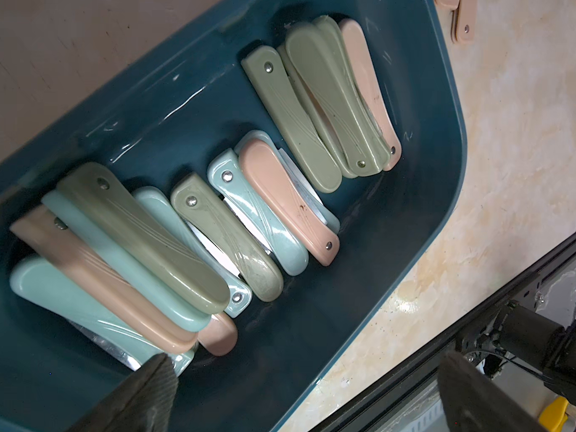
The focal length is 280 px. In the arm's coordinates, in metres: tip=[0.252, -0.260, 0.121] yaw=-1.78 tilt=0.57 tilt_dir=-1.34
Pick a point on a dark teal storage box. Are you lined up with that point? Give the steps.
Dark teal storage box: pixel (1, 364)
Going straight down, the gripper lands at: (226, 269)
Error right in the image ≈ -0.092 m
Error up in the image ≈ -0.003 m
Image right, in the arm's axes = (cos(yaw), sin(yaw)) = (cos(-1.78), sin(-1.78)) = (-0.208, -0.978)
Image up, in the arm's axes = (-sin(yaw), cos(yaw)) = (0.978, -0.208)
Move = error right · image right + error up · image up = -0.092 · (-0.208, -0.978) + (-0.003) · (0.978, -0.208) = (0.016, 0.091) m
Goal = tip + move = (0.252, -0.260) + (0.016, 0.091) = (0.268, -0.169) m
Distance to move = √(0.016² + 0.091²) = 0.092 m
Lined up (within 0.02 m)? 0.092 ≥ 0.02, so no
